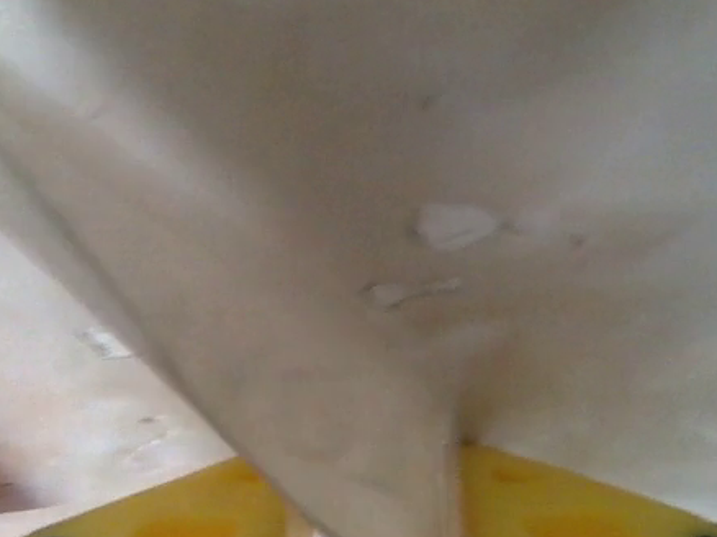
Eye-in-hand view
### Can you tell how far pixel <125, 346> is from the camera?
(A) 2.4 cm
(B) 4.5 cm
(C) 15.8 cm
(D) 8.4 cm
D

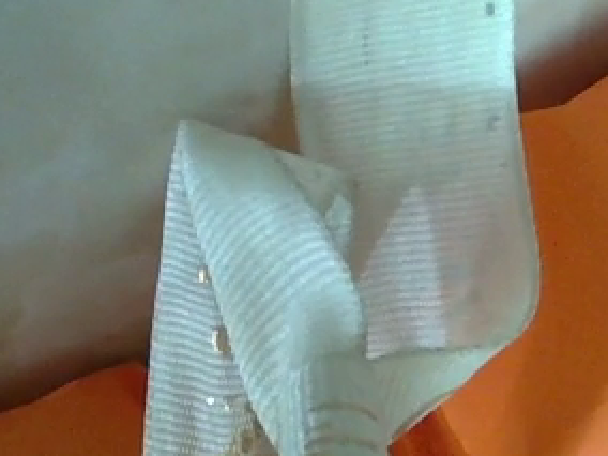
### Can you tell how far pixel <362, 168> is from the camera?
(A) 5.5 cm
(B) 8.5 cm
B

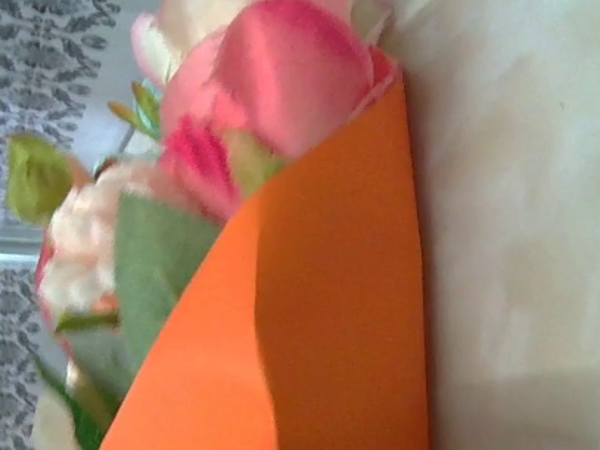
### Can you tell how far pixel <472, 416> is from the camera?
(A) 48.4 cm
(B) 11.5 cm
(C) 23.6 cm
B

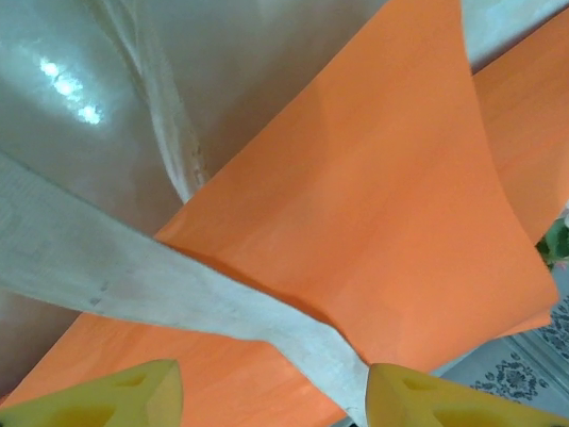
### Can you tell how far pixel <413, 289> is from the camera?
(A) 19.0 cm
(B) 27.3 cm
A

